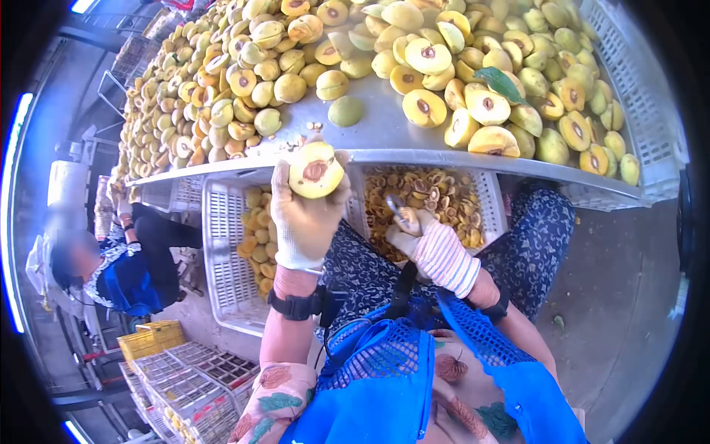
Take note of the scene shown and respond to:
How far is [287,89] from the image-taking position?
1.290ft

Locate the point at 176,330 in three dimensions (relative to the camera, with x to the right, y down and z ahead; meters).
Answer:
(-1.191, 0.764, 1.095)

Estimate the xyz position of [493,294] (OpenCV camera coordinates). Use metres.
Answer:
(0.180, 0.093, 0.229)

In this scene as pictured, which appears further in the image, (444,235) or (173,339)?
(173,339)

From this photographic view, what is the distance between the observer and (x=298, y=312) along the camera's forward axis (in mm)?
270

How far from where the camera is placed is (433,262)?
250 mm

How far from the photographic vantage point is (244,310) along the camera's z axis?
0.76 m

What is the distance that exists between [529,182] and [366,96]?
1.386 feet

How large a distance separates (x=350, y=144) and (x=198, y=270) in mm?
1244

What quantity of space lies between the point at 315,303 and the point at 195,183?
3.246 feet

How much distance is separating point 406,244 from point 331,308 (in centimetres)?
13.8

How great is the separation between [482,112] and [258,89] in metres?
0.43

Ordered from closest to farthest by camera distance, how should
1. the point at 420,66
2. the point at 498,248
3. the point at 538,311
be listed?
the point at 420,66, the point at 498,248, the point at 538,311

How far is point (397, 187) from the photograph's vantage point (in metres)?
0.64

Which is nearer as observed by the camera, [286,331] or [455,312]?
[455,312]

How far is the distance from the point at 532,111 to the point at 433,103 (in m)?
0.16

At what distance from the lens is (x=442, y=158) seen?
0.919 ft

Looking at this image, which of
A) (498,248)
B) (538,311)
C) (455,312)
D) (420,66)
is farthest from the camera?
(538,311)

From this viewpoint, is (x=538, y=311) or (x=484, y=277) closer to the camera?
(x=484, y=277)

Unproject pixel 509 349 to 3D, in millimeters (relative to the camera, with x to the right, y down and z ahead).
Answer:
(167, 134, 162)

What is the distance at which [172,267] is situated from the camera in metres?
0.85

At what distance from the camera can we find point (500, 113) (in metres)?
0.23

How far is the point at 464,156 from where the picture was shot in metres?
0.27
